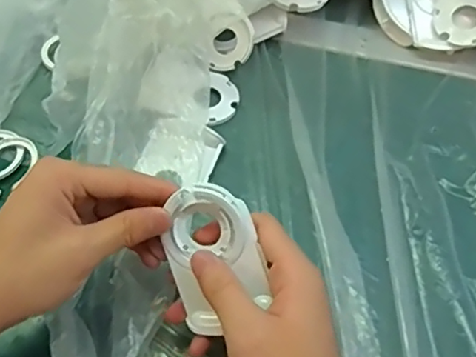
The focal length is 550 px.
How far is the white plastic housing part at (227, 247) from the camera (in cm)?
32.0
